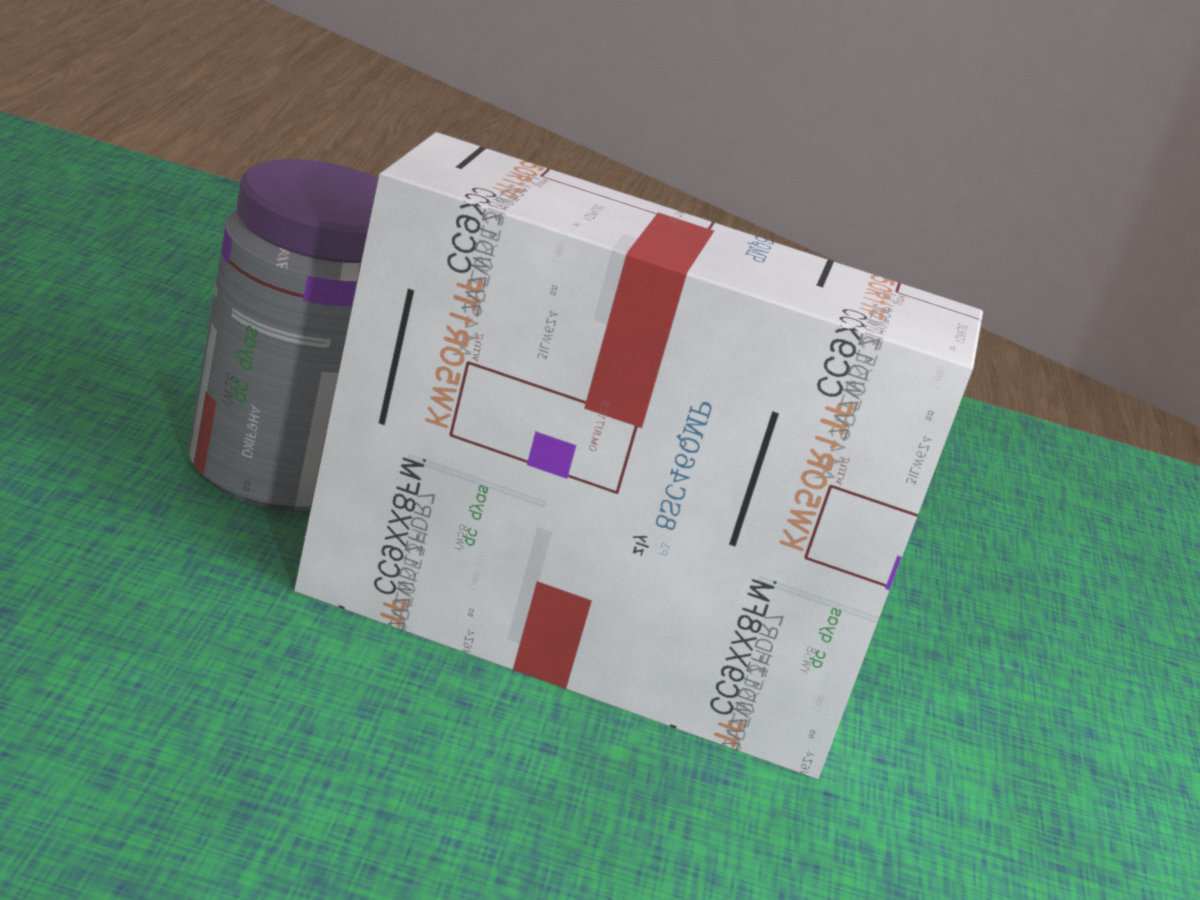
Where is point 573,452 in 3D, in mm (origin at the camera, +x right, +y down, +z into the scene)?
(-9, 1, 625)

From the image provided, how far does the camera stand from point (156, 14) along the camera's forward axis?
423.5 cm

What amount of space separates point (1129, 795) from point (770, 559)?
0.184 meters

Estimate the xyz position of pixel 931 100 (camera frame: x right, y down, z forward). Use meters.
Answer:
(0.661, -0.697, 3.689)

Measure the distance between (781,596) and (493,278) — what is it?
0.475ft

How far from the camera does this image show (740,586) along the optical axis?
630 millimetres

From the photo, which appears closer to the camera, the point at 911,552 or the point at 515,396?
the point at 515,396

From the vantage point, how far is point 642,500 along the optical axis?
0.626m

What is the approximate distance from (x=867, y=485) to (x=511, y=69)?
3.723 metres

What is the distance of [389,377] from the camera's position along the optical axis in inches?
24.85

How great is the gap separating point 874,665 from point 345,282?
0.255 meters

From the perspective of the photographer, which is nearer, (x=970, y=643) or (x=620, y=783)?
(x=620, y=783)

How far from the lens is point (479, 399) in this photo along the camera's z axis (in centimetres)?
62.6

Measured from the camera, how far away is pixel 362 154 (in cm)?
375.4

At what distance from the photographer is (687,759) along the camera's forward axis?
645 mm

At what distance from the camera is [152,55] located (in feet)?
13.036

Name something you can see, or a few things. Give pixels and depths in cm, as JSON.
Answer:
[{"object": "jar", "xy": [279, 329], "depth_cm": 68.2}]

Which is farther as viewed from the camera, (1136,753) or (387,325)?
(1136,753)
